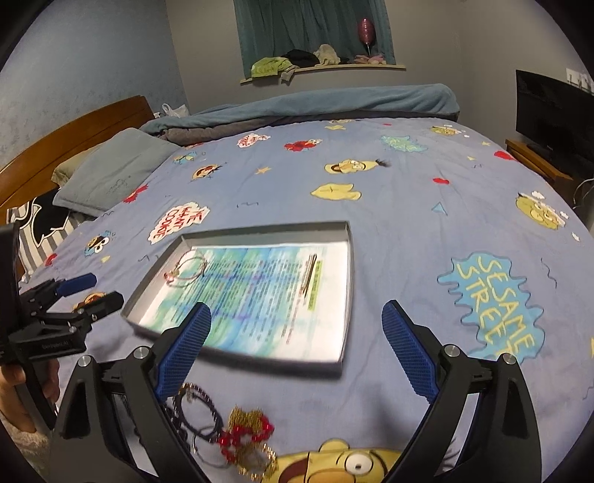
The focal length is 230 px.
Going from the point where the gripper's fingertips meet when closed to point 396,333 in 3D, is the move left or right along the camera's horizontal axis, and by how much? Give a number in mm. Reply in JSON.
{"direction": "right", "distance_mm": 47}

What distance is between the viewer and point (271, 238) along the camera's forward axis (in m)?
0.341

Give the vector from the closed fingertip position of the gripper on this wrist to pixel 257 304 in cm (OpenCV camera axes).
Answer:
(-4.5, 3.6, 13.6)

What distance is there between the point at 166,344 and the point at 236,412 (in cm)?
14.7

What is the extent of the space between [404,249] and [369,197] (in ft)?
0.484

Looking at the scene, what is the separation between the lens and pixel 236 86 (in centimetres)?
186.5

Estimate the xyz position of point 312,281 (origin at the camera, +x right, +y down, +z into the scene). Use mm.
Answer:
(22, 46, 275)

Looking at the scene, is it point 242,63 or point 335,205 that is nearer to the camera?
point 335,205

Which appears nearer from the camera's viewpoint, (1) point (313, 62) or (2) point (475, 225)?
(2) point (475, 225)

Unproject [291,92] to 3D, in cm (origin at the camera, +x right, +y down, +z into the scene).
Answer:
(-2.8, -147.4, 188.0)

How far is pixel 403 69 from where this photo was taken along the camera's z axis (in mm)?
1517

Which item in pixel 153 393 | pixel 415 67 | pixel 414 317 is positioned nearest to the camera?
pixel 153 393

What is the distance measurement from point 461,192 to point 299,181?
0.354 m

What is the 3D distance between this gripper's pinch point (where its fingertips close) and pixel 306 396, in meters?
0.105

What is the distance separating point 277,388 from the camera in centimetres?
17.9

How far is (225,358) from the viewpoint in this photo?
8.20 inches

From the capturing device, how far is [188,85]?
1840mm

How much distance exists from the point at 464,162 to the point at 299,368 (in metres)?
0.608

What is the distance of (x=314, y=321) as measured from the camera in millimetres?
230

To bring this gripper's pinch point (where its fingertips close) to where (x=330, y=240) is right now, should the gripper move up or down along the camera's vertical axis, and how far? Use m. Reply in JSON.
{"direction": "up", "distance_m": 0.041}

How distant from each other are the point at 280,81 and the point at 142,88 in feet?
4.263

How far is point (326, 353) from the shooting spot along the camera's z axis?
197 mm

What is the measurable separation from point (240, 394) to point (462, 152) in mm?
757

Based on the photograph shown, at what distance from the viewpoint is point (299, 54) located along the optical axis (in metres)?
1.725

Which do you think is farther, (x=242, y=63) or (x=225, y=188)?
(x=242, y=63)

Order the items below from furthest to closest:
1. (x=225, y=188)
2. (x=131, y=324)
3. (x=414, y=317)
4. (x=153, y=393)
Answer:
(x=225, y=188), (x=131, y=324), (x=414, y=317), (x=153, y=393)

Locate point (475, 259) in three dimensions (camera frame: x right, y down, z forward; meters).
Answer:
(0.240, 0.021, 0.231)
